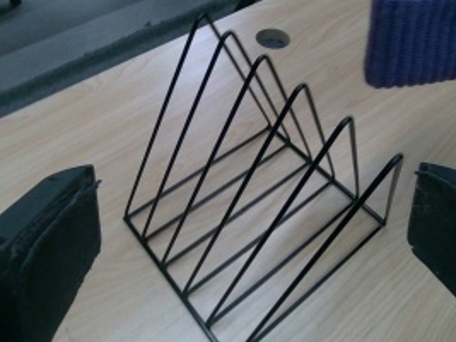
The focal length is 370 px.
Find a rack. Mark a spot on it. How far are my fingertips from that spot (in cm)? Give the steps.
Where the fingertips would meet: pixel (245, 185), depth: about 11.4 cm
Rack: pixel (236, 226), depth: about 34.8 cm
Forward = object depth - fingertip depth = 34.8 - 11.4 = 23.4 cm
Right of the fingertips: about 1.2 cm
Down from the fingertips: about 5.4 cm
Distance = sqrt(forward^2 + right^2 + down^2) = sqrt(23.4^2 + 1.2^2 + 5.4^2) = 24.0 cm
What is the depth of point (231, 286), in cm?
25.8
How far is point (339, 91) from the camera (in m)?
0.462
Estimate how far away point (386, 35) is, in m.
0.214
